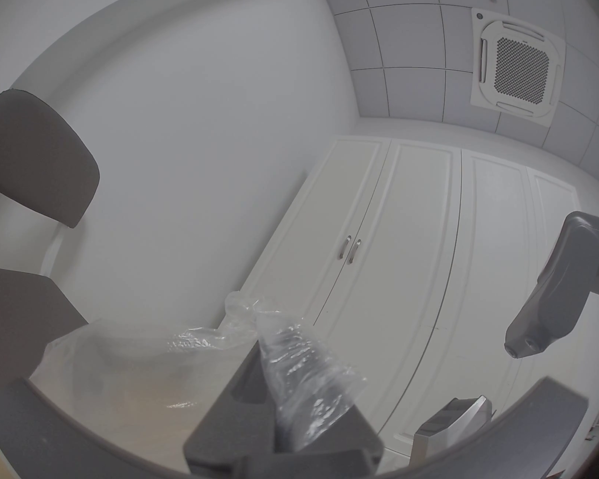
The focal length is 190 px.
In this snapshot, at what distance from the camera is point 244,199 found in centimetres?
101.8

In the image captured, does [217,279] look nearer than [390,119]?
Yes

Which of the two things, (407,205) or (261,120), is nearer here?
(407,205)

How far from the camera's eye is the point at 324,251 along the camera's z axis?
2.737ft

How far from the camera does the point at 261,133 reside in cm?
96.6

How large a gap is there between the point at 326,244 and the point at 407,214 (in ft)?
1.25

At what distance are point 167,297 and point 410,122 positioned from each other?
2.63 m

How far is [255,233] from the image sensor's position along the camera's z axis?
1174mm

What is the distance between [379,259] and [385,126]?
1.85 metres

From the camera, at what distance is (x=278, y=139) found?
1.09m

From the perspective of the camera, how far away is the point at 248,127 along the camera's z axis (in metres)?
0.88

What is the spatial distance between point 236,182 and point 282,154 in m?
0.41

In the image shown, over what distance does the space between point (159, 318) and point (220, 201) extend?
67.2cm

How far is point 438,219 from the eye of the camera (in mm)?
706

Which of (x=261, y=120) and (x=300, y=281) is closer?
(x=300, y=281)

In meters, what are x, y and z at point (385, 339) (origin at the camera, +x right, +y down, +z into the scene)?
(0.300, 0.343, 0.588)

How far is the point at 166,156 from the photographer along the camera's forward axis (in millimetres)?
600

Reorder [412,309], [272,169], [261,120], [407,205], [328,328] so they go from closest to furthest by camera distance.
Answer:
[412,309]
[328,328]
[407,205]
[261,120]
[272,169]

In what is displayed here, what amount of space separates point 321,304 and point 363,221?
40.2cm

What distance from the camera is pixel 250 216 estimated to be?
1098mm

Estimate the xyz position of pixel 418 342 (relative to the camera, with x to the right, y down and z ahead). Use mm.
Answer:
(401, 344, 541)

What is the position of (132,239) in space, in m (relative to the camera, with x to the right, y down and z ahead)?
(-0.645, 0.006, 0.581)

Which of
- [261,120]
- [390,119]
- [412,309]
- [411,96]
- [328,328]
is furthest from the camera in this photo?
[390,119]
